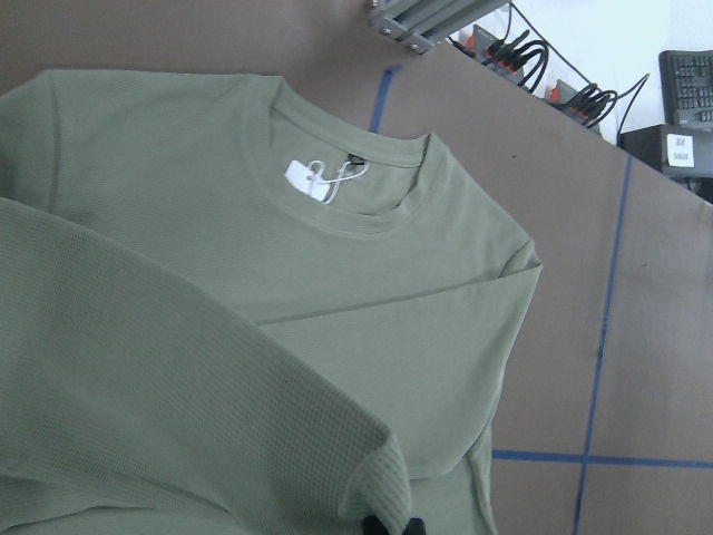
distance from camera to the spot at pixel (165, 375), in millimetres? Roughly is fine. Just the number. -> 203
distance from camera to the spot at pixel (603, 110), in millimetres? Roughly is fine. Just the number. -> 883
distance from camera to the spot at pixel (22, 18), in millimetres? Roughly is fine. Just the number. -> 340
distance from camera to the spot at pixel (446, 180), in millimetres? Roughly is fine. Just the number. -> 545
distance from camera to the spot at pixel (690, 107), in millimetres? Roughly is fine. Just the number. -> 1047
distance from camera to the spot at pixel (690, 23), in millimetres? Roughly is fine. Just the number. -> 1110
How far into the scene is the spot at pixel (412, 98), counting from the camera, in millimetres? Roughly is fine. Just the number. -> 524
